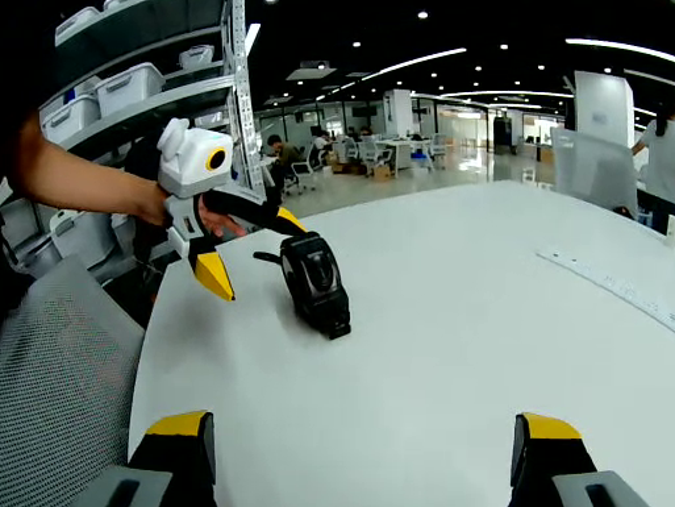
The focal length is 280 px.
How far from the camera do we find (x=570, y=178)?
741 mm

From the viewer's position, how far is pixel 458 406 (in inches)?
6.49

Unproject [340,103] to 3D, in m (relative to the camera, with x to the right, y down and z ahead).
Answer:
(-0.011, -3.340, 5.559)

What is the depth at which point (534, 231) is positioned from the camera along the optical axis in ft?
1.416

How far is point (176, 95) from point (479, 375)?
1086 millimetres

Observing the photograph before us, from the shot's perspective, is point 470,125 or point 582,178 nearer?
point 582,178

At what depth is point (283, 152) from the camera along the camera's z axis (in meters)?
4.816

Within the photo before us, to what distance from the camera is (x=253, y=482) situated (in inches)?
5.12

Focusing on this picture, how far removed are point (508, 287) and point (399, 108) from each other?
5937 millimetres

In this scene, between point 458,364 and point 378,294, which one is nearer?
point 458,364

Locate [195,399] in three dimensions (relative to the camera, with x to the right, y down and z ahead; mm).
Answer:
(-132, 126, 203)

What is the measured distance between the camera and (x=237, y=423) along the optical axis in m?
0.177

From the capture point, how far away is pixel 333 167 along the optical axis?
549.0 cm

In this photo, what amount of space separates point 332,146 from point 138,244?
5161 mm

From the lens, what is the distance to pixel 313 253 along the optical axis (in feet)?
0.861

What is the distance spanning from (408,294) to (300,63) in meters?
5.542

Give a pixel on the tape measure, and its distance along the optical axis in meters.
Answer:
(315, 281), 0.259 meters

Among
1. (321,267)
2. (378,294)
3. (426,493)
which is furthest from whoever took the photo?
(378,294)
